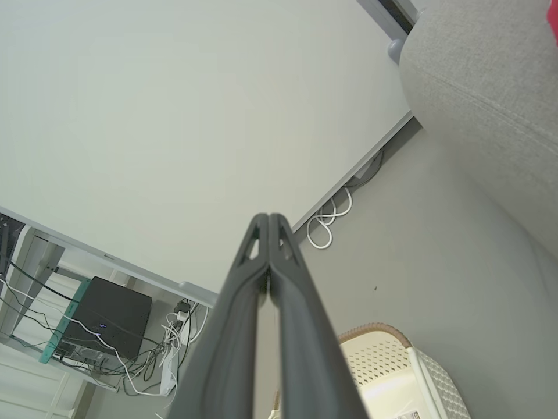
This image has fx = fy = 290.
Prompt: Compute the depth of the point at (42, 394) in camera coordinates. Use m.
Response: 2.019 m

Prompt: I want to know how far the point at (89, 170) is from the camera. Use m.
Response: 0.715 m

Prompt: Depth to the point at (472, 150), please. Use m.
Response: 0.283 m

